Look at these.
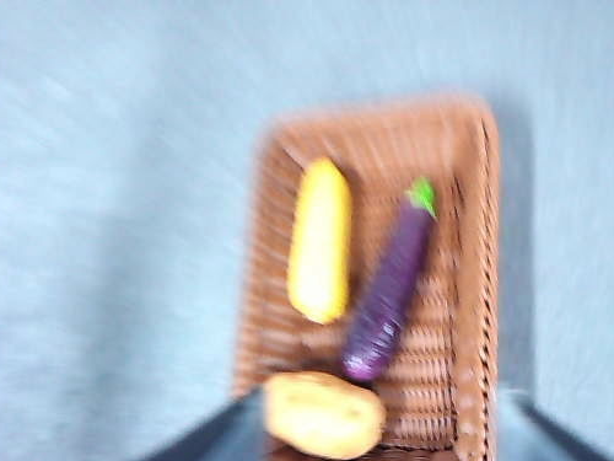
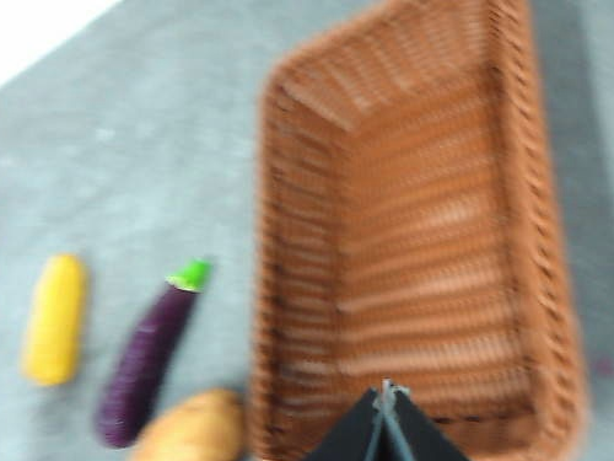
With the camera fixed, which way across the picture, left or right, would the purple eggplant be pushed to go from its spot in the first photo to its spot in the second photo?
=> left
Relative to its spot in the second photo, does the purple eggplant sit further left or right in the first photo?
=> right
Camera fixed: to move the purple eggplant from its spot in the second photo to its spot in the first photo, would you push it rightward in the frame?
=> yes
